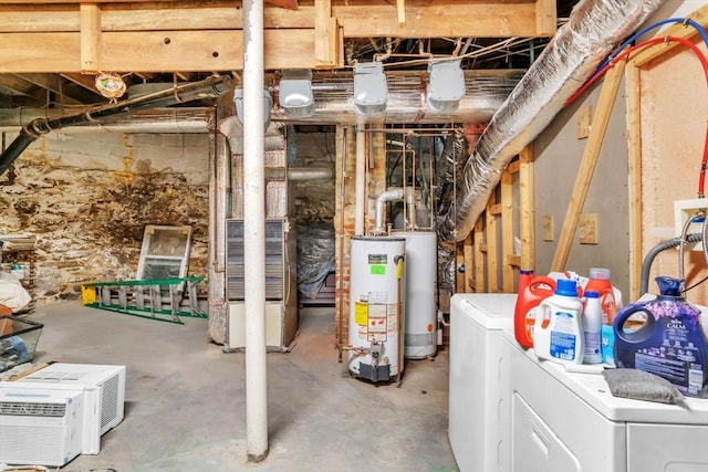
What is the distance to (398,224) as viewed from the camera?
15.4 feet

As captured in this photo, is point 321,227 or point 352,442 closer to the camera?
point 352,442

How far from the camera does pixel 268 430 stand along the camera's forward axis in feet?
7.14

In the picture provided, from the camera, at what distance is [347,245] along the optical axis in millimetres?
3689

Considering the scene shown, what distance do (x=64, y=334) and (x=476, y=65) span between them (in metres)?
5.12

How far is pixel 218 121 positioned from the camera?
3.81m

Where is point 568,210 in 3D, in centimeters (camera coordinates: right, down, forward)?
(111, -13, 188)

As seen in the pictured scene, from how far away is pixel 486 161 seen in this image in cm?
244

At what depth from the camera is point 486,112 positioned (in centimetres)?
236

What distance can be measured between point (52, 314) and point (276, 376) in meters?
3.78

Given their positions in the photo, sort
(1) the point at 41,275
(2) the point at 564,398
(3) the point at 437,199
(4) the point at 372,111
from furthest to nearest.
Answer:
(1) the point at 41,275, (3) the point at 437,199, (4) the point at 372,111, (2) the point at 564,398

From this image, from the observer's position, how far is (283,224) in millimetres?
3646

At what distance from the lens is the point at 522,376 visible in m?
1.18

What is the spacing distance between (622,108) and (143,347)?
4216 mm

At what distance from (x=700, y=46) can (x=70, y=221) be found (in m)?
6.80

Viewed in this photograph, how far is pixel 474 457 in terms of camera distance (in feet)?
5.11

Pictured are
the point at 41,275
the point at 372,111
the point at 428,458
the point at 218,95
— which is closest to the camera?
the point at 428,458

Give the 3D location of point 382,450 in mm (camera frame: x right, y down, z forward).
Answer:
(155, 1182, 1996)

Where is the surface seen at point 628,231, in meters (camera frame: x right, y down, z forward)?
(1.12, -0.02, 1.48)

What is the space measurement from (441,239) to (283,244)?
1.78m

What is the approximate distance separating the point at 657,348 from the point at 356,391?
214 cm

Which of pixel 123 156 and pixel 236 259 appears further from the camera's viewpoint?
pixel 123 156

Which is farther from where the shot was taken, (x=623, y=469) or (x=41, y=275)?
(x=41, y=275)
